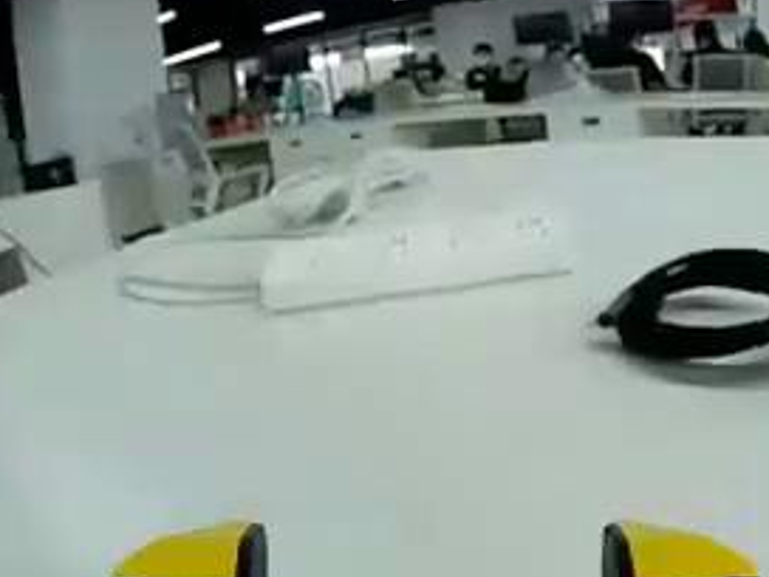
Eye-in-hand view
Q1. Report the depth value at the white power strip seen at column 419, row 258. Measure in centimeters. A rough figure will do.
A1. 39cm

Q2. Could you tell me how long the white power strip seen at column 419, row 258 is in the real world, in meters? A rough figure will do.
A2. 0.20m

